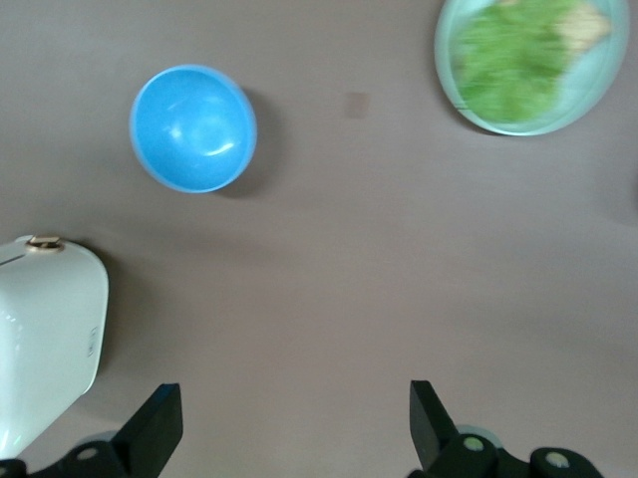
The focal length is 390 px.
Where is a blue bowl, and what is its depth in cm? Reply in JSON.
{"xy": [193, 124], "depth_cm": 46.5}
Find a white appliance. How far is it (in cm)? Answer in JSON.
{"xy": [54, 281], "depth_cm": 42.1}
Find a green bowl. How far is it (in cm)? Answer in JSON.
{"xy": [590, 77], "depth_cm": 43.5}
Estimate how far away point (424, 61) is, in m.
0.446
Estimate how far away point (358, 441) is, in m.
0.584
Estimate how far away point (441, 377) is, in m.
0.553
